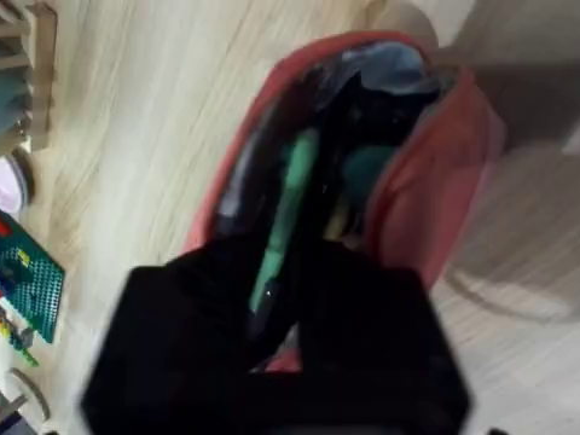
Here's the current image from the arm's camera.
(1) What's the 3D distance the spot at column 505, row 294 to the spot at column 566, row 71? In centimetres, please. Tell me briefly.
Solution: Around 10.6 cm.
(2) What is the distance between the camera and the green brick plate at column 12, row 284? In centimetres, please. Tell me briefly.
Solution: 51.7 cm or so.
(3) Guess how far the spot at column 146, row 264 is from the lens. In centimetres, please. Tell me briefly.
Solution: 37.4 cm from the camera.
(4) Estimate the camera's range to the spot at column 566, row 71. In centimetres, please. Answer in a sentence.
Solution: It's roughly 17.3 cm from the lens.
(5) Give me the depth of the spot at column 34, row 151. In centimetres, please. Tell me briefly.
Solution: Around 39.4 cm.
